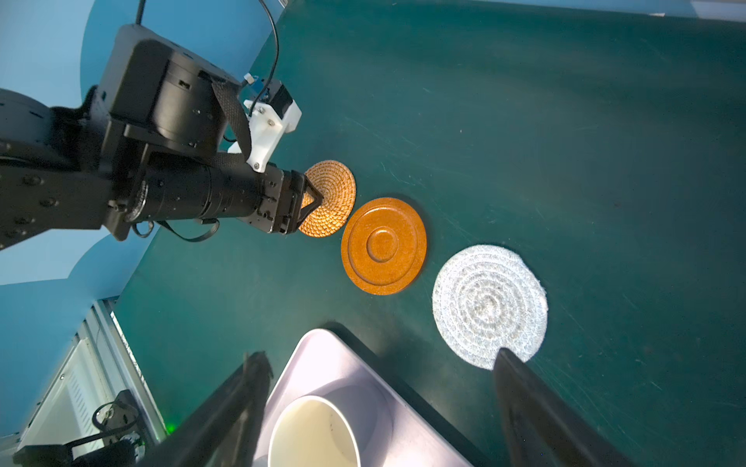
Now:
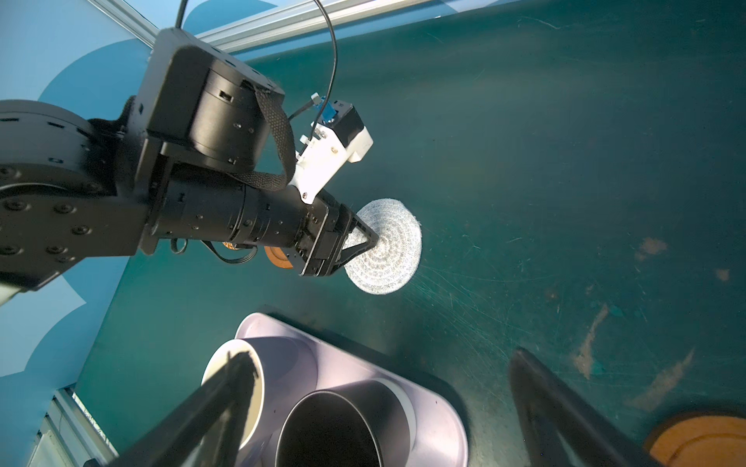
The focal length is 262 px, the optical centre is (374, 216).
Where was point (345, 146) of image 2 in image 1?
moved
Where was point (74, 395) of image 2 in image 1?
[112, 314]
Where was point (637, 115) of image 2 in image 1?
out of view
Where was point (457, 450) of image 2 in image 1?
out of view
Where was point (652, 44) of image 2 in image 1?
out of view
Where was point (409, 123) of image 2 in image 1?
[584, 166]
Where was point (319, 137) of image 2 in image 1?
moved
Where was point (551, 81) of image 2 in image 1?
out of view
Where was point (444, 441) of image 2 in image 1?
out of view
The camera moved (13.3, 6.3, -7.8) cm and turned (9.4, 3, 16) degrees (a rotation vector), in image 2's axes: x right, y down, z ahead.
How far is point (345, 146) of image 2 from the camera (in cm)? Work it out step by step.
Same point in image 1: it moved, so can't triangulate
Depth ≈ 23.1 cm
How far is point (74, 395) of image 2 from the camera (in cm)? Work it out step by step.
Same point in image 1: (112, 314)
Lens distortion: small, but non-square pixels can throw off triangulation
Depth ≈ 50.4 cm
